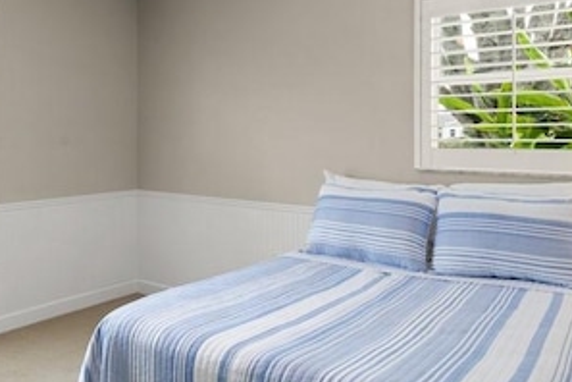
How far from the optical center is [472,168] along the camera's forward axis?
11.5 feet

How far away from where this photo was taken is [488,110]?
348cm

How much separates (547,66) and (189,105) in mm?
2336

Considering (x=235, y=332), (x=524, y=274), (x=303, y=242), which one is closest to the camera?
(x=235, y=332)

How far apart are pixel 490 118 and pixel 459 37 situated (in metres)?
0.48

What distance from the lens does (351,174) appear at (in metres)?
3.86

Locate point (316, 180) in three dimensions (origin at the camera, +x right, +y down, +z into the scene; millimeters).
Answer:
(174, -75, 3982)

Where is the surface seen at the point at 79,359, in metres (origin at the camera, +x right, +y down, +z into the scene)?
(-1.22, 1.00, 3.41)

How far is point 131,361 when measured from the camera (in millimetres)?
1981

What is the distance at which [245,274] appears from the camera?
109 inches

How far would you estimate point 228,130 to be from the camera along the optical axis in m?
4.31

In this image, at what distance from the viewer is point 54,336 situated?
3.73 meters

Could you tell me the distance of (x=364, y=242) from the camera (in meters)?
3.16

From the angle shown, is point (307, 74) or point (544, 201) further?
point (307, 74)

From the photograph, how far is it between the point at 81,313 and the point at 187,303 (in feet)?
7.67

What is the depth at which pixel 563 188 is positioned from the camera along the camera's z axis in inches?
122

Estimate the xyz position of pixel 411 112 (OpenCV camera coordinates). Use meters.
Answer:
(0.70, -0.46, 3.65)

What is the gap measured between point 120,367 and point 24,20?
2.72 meters

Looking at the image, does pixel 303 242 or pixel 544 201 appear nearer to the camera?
pixel 544 201

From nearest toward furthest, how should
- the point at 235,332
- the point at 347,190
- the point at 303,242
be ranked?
the point at 235,332, the point at 347,190, the point at 303,242

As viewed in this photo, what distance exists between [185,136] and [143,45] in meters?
0.88

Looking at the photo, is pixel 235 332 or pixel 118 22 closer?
pixel 235 332

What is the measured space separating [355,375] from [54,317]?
9.93 ft
